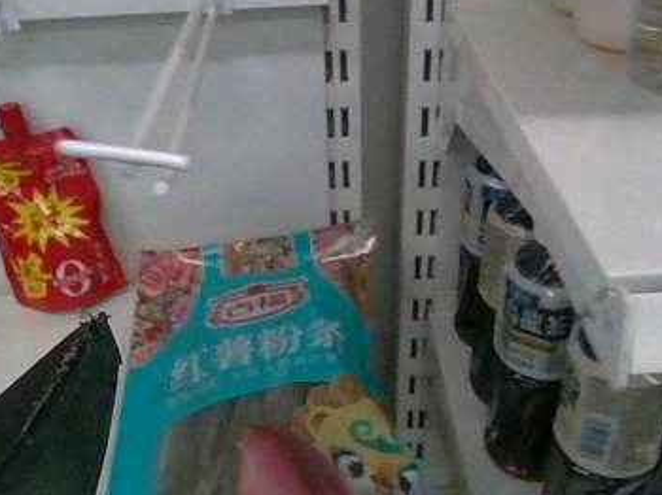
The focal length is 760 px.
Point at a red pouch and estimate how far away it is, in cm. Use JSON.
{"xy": [42, 201], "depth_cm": 59.2}
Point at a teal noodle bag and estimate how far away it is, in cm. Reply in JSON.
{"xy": [269, 494], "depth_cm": 41.8}
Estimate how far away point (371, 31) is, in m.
0.602
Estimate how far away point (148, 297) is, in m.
0.619
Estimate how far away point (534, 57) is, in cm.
45.6
